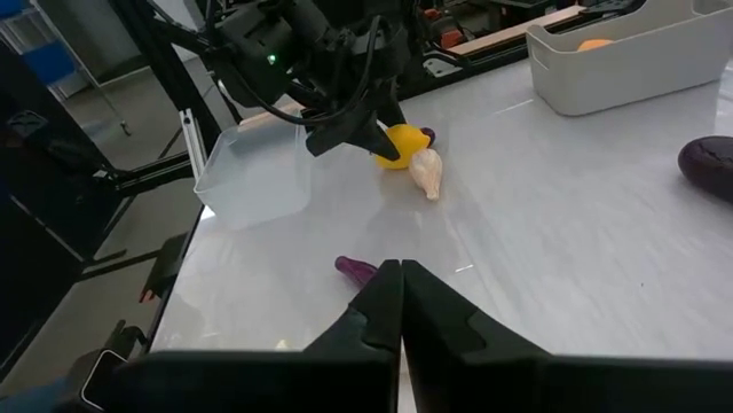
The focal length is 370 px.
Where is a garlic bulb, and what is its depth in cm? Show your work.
Location: (426, 164)
Edges: (425, 149), (425, 191)
Size in pixels = 191 − 149 = 42 px
True size ≈ 4.6 cm
Distance = focal length × true size ÷ size in pixels = 370 × 4.6 ÷ 42 = 40.5 cm
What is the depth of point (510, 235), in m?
0.327
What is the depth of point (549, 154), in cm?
39.9
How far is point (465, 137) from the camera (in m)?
0.476
